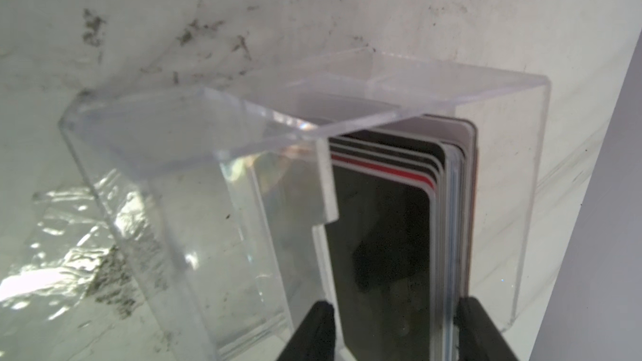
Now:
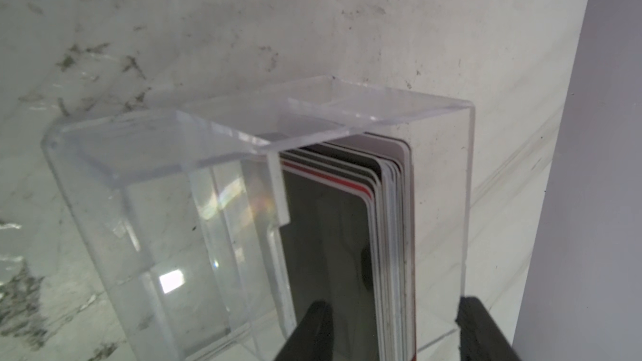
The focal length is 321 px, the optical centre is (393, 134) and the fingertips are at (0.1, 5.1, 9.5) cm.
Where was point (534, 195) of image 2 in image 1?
[571, 209]
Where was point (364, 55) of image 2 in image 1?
[442, 52]
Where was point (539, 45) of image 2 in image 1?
[598, 56]
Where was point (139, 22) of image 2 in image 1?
[253, 2]
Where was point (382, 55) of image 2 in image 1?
[458, 53]
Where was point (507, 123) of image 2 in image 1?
[558, 132]
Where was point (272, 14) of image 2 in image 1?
[369, 4]
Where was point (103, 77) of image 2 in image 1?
[215, 55]
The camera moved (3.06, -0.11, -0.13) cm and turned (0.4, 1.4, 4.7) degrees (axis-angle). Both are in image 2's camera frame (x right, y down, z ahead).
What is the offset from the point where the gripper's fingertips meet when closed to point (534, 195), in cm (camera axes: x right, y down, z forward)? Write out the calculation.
Match in image 1: (571, 209)
Lens distortion: small
Corrected for the turn = (571, 209) rotated by (-0.4, -1.4, -4.7) degrees = (567, 196)
Disparity in x = 567 - 534 = 33 px
Pixels from centre = 567 - 393 = 174 px
Depth = (focal length × move right - pixels from centre × move ahead) / disparity = (321 × 3.06 - 174 × (-0.13)) / 33 = (982.26 - (-22.62)) / 33 = 1004.88 / 33 = 30.5 cm
Right of the camera ≈ 13.4 cm
Down from the camera ≈ 5.4 cm
Offset = (right, down, depth) - fingertips = (13.4, 5.4, 30.5) - (0.1, 5.1, 9.5) = (13.3, 0.3, 21.0) cm
Would the fingertips close on that exact spot? no
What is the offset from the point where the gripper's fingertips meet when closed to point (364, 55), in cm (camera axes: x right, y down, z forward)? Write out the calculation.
Match in image 1: (442, 52)
Lens distortion: small
Corrected for the turn = (442, 52) rotated by (-0.4, -1.4, -4.7) degrees = (427, 51)
Disparity in x = 427 - 364 = 63 px
Pixels from centre = 427 - 393 = 34 px
Depth = (focal length × move right - pixels from centre × move ahead) / disparity = (321 × 3.06 - 34 × (-0.13)) / 63 = (982.26 - (-4.42)) / 63 = 986.68 / 63 = 15.7 cm
Right of the camera ≈ -1.4 cm
Down from the camera ≈ -3.6 cm
Offset = (right, down, depth) - fingertips = (-1.4, -3.6, 15.7) - (0.1, 5.1, 9.5) = (-1.5, -8.7, 6.2) cm
Would the fingertips close on that exact spot? no
